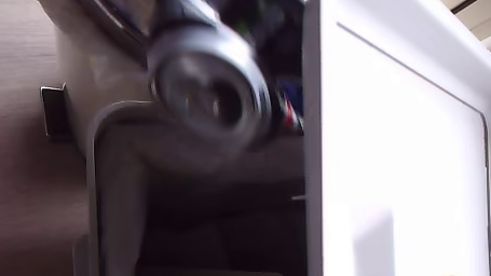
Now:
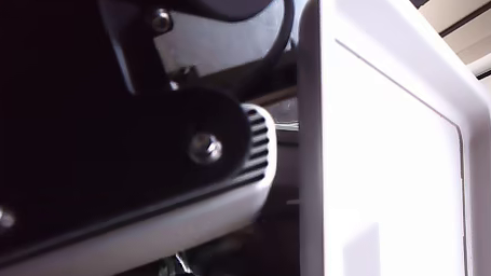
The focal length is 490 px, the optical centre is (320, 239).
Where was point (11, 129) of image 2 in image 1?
moved
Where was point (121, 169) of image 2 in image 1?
moved
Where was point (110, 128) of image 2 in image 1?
moved
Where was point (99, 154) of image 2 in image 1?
moved
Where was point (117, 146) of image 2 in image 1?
moved
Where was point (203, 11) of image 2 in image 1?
moved
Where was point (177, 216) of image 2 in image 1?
moved
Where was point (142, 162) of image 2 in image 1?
moved
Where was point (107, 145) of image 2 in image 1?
moved
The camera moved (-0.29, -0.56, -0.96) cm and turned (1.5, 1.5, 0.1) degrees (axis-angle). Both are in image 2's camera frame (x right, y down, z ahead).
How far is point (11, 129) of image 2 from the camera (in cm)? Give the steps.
Same point in image 1: it moved, so can't triangulate
Depth by eye ≈ 9.9 cm
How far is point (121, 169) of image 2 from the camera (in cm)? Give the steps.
Same point in image 1: it moved, so can't triangulate
Depth by eye ≈ 10.0 cm
